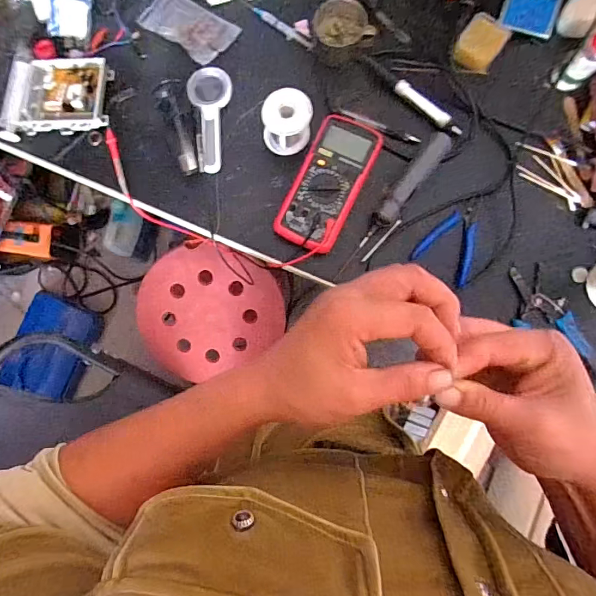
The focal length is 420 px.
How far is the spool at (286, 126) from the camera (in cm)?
62.1
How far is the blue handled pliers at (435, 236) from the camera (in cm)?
61.1
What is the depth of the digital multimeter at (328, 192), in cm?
62.0
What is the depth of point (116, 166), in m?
0.667
